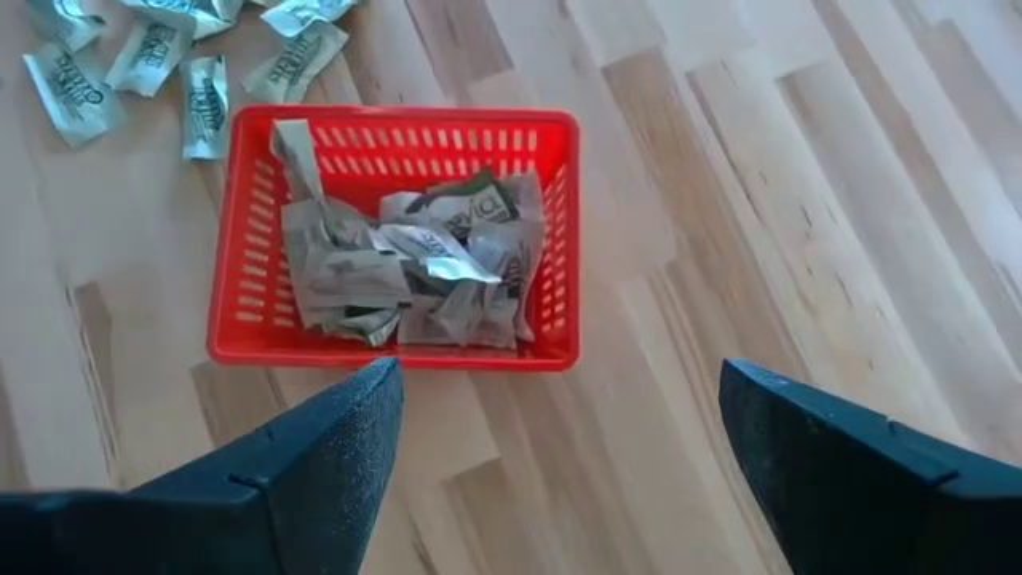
Determine the physical width of the packet near column 80, row 98. (Unit: centimeters)
3.4
how far is the packet near column 80, row 98 from the red perforated plastic basket near column 392, row 150 in real life
(Unit: centimeters)
19.0
